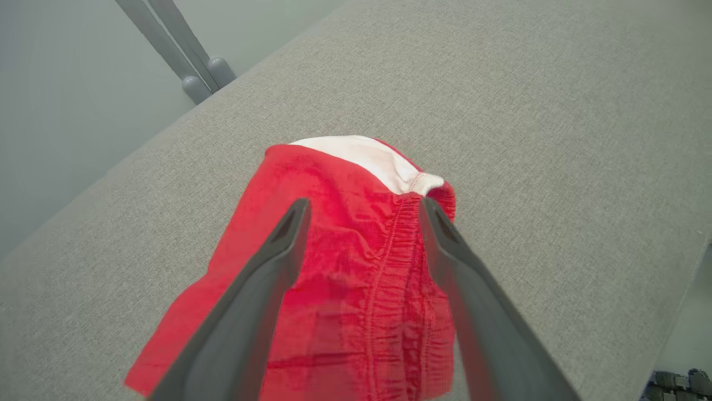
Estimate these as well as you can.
Find the distance between the surface at (629, 355) and the camera. In mm, please. Answer in JSON.
=> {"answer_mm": 183}
Q: distance between the surface at (223, 162) and the surface at (629, 355)? In mm, please. Answer in JSON.
=> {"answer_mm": 371}
What's the depth of the surface at (557, 40) in this frame? In mm, please. Answer in JSON.
=> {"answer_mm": 305}
hey which is further back, the surface at (519, 292) or the surface at (223, 162)
Answer in JSON.
=> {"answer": "surface at (223, 162)"}
Compute the depth of the surface at (637, 317) in camera coordinates. In mm, please. Answer in JSON.
=> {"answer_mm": 191}
